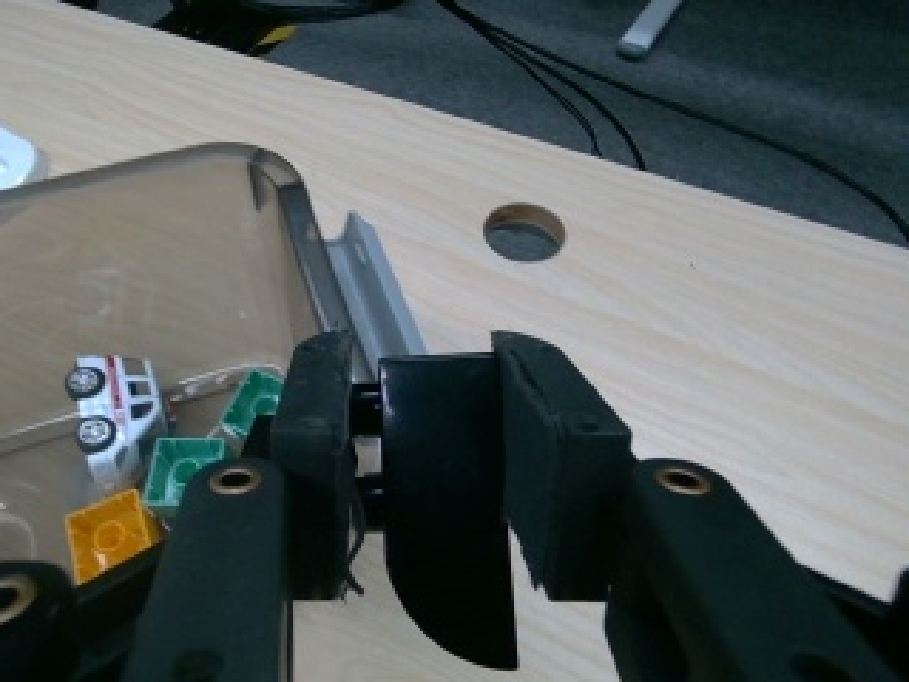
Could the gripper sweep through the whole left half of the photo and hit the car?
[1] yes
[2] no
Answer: [1]
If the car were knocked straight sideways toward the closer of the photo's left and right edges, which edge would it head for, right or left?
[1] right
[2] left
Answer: [2]
